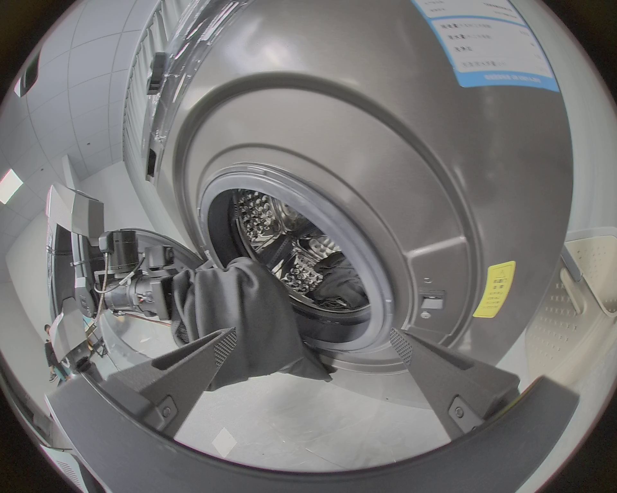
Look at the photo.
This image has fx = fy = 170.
In terms of distance to the camera, which is greater: the spot at pixel (384,243) or the spot at pixel (395,374)?
=> the spot at pixel (395,374)
Roughly how far is the spot at pixel (209,229) from the spot at pixel (413,253) in the actual scene (millimetres)? No need to be exact.
=> approximately 273mm
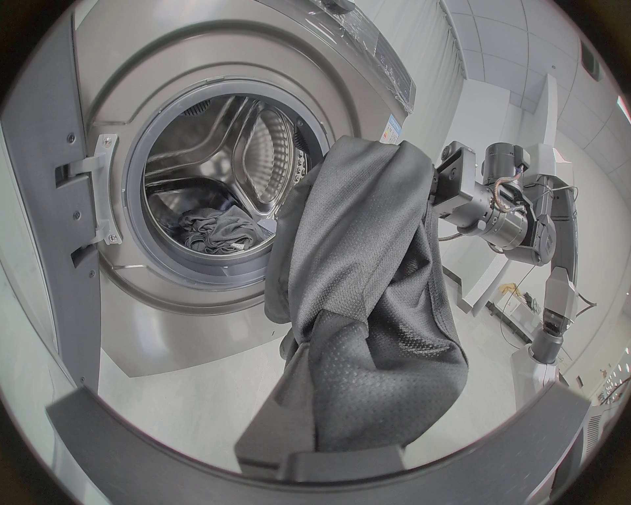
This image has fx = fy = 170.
In terms of distance to the camera, which is greater: the spot at pixel (213,108) or the spot at pixel (336,177)?
=> the spot at pixel (213,108)
Roughly how far is the spot at pixel (336,177) from the spot at pixel (403,105) in the actual scene (millimetres)? No need to be exact.
=> approximately 337mm
